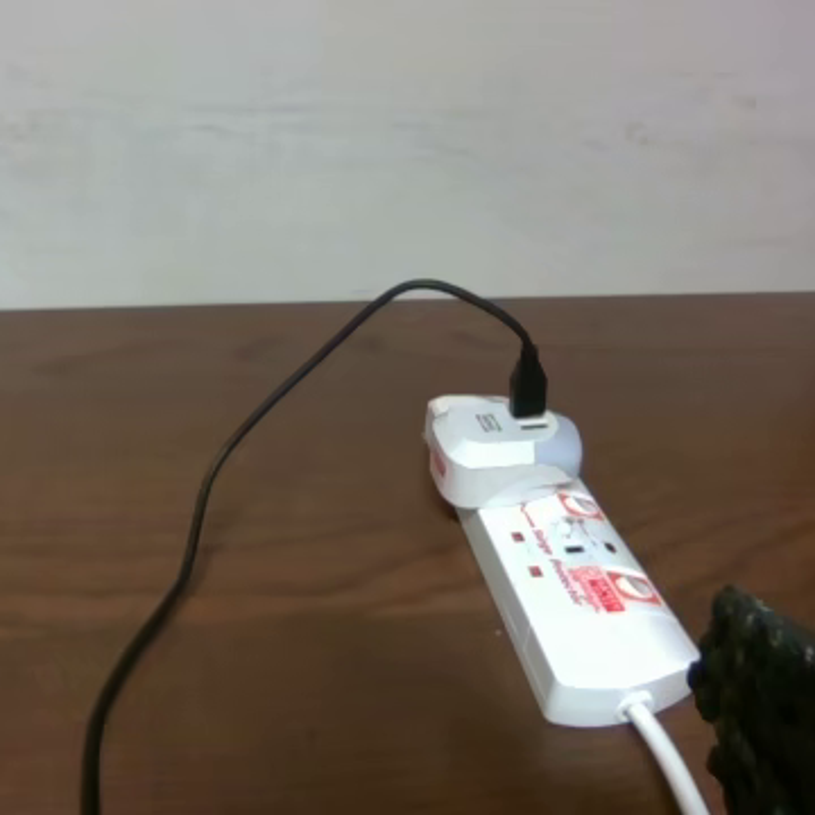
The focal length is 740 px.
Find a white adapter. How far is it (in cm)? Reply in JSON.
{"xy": [601, 637], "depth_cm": 28.0}
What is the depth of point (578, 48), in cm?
54.9
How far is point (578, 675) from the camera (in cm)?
26.7
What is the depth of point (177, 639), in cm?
31.2
